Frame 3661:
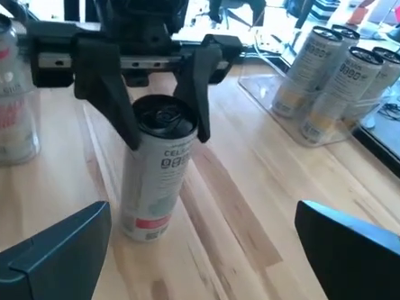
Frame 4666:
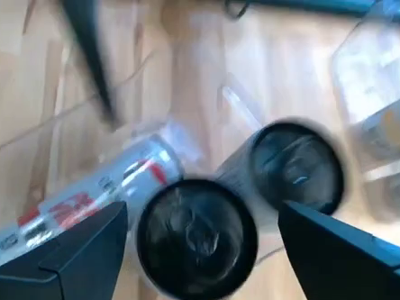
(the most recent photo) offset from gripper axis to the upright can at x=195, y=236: left 0.1 inches / down 0.8 inches
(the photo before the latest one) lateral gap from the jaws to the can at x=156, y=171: left 1.1 inches
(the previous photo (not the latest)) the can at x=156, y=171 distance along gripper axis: 4.8 inches
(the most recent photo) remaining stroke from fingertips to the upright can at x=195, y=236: 0.5 inches
